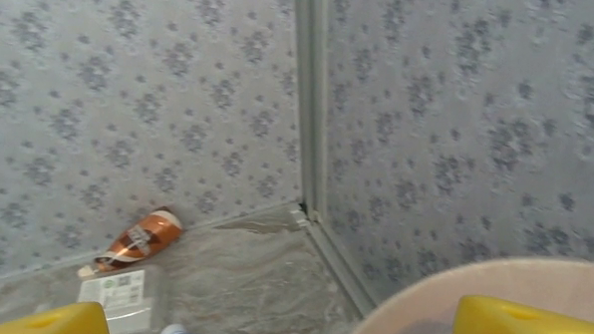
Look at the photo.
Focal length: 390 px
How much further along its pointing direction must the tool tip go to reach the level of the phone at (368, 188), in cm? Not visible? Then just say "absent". absent
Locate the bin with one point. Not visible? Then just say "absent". (425, 299)
